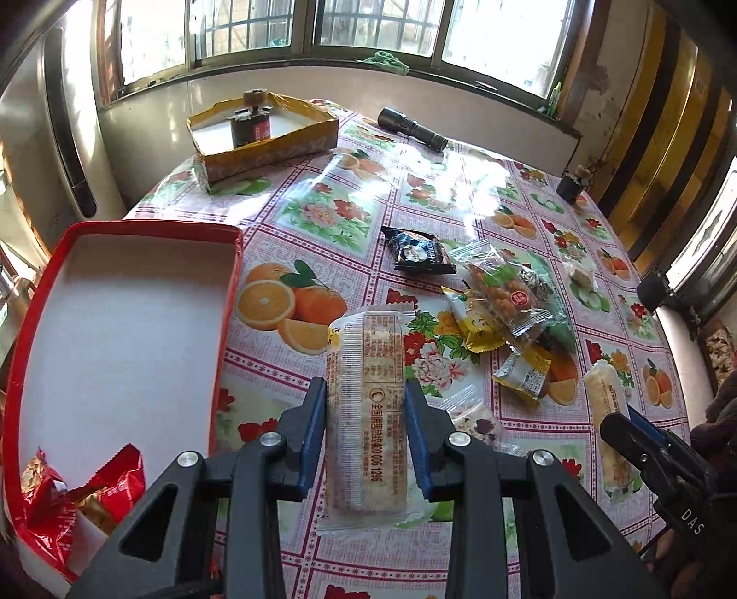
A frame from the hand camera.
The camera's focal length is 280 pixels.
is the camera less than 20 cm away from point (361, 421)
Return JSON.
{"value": true}

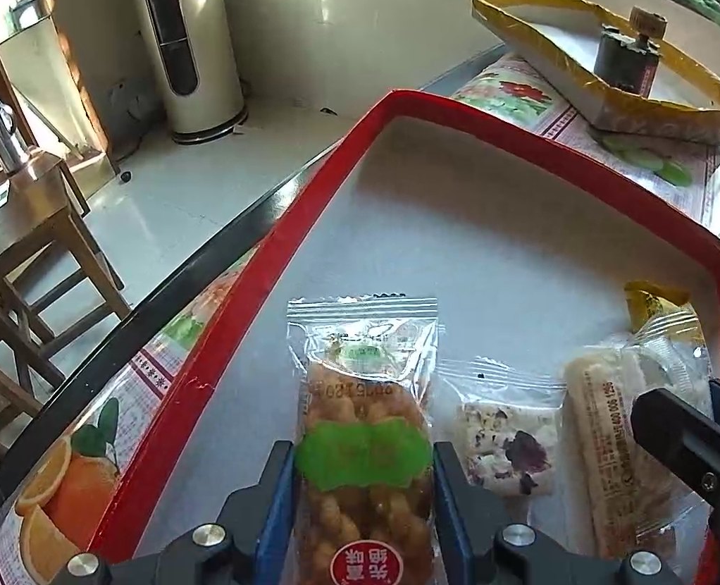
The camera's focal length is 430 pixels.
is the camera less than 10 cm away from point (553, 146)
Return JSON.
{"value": false}

